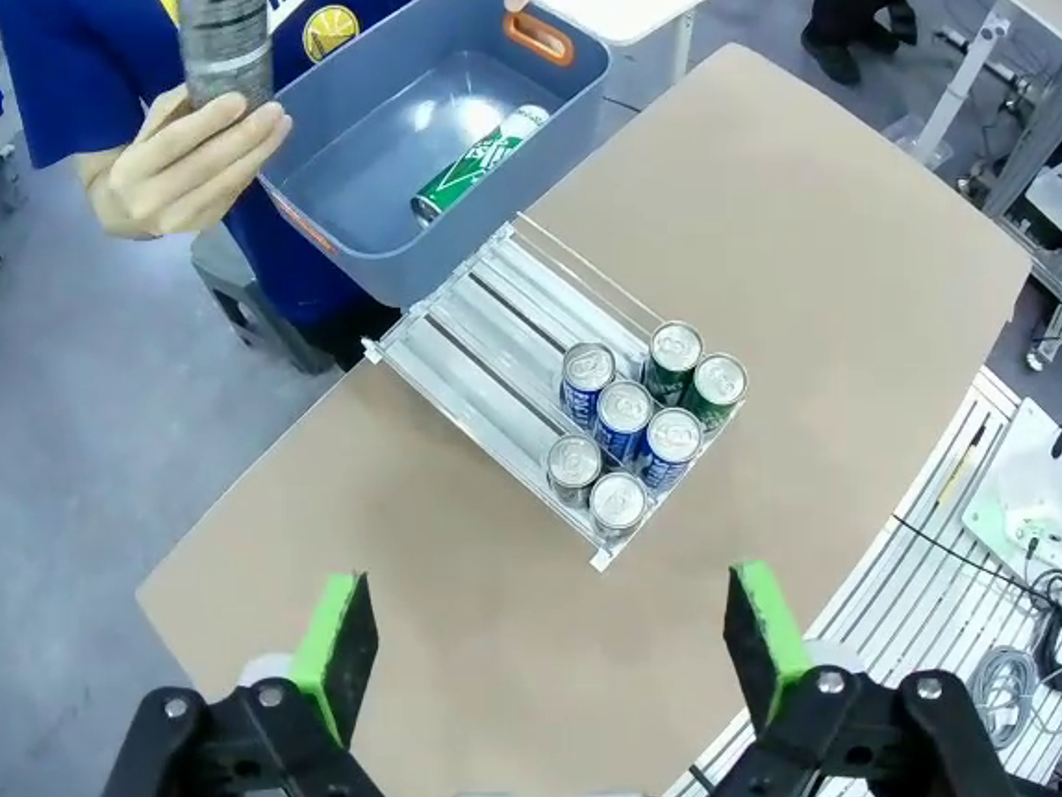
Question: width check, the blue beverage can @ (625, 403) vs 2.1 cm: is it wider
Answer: Yes

